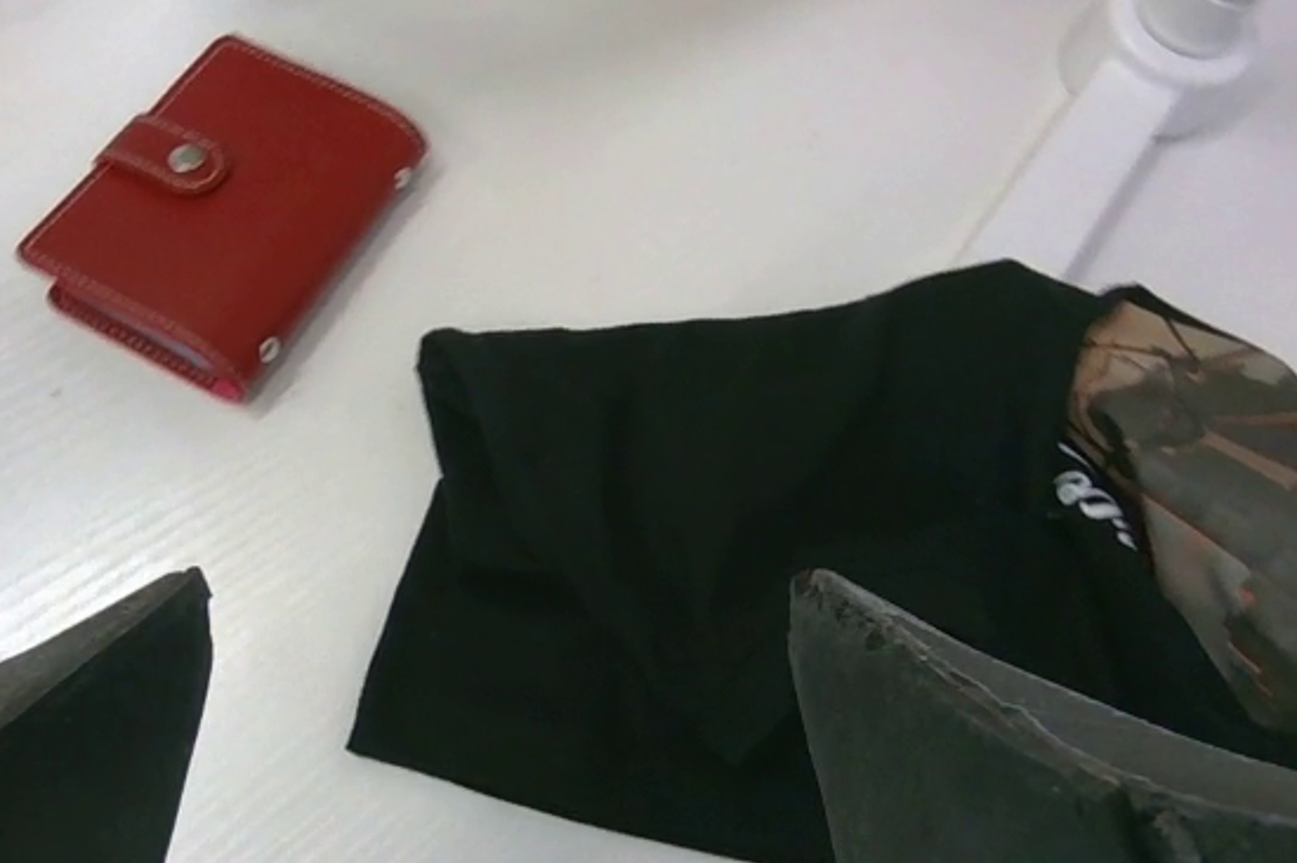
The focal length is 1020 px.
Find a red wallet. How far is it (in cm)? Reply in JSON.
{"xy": [236, 189], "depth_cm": 30.2}
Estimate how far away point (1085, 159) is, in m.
0.342
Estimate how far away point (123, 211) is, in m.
0.295
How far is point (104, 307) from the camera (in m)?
0.285
